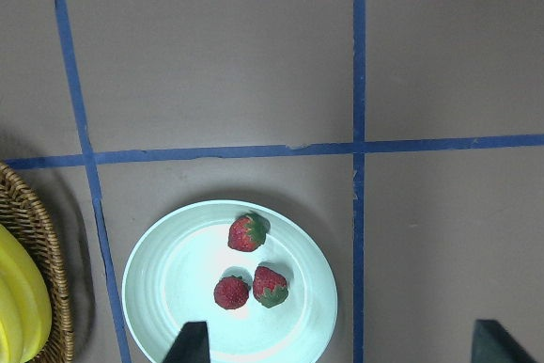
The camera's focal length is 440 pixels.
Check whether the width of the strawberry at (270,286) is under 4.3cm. yes
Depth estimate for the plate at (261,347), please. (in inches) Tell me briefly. The camera sees the plate at (261,347) at a depth of 17.2in.
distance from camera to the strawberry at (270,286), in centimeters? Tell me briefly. The camera is separated from the strawberry at (270,286) by 38.6cm.
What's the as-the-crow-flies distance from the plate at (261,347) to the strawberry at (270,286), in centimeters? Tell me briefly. The distance from the plate at (261,347) to the strawberry at (270,286) is 8.5cm.
